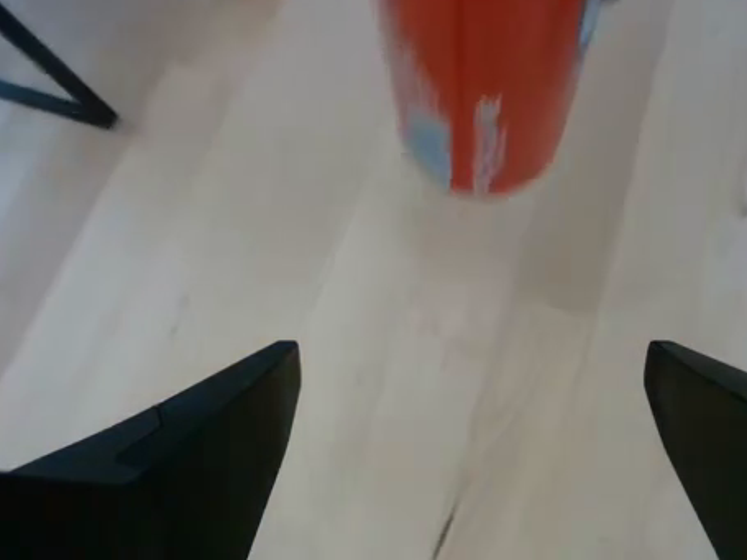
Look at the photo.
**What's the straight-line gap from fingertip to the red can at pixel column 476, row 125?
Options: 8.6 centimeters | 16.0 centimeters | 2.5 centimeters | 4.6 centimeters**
8.6 centimeters

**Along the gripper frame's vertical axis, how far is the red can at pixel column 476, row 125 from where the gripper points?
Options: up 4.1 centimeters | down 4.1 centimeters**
up 4.1 centimeters

